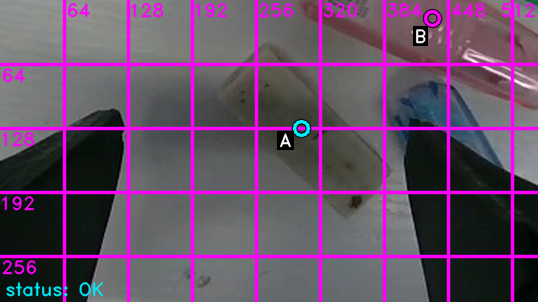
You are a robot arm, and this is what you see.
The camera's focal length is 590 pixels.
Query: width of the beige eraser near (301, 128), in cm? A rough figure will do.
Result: 2 cm
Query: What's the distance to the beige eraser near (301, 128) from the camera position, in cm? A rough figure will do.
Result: 17 cm
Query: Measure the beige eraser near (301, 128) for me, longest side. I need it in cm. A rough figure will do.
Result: 5 cm
